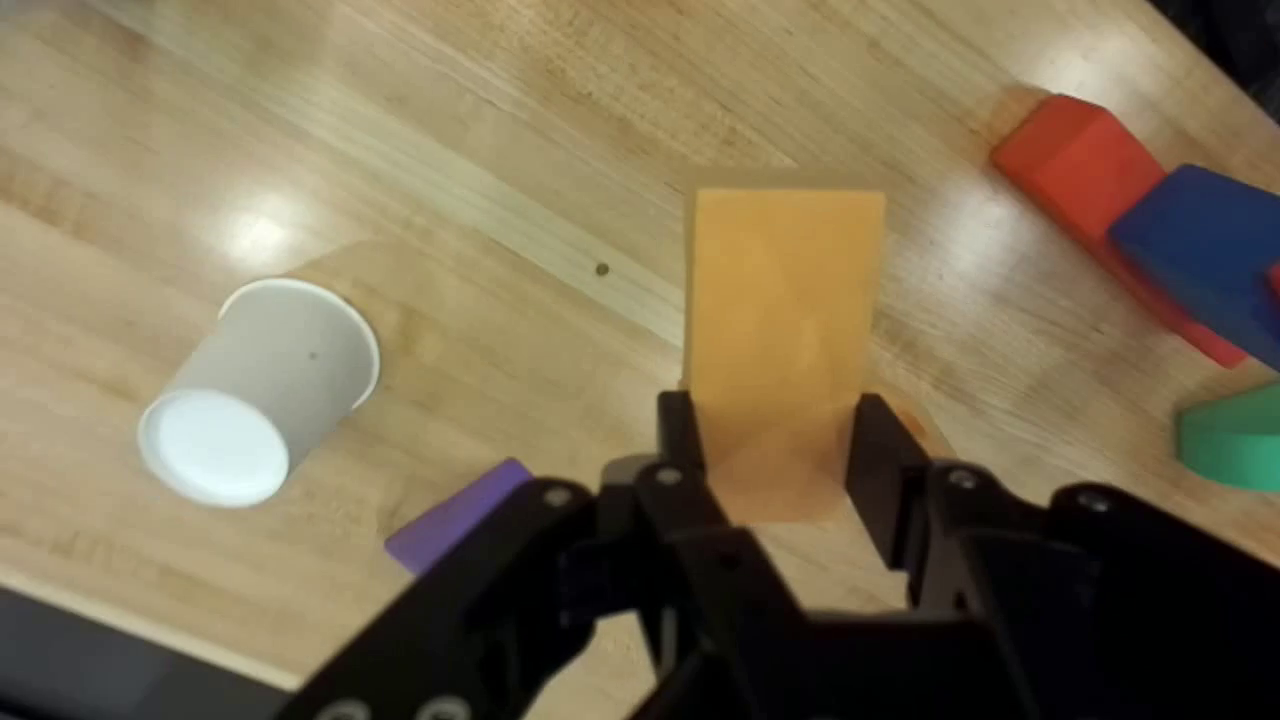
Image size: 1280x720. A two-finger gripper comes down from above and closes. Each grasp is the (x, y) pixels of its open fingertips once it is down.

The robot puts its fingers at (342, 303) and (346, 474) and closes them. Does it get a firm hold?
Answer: No

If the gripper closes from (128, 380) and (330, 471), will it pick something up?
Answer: Yes

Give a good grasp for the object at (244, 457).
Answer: [[159, 347], [346, 449]]

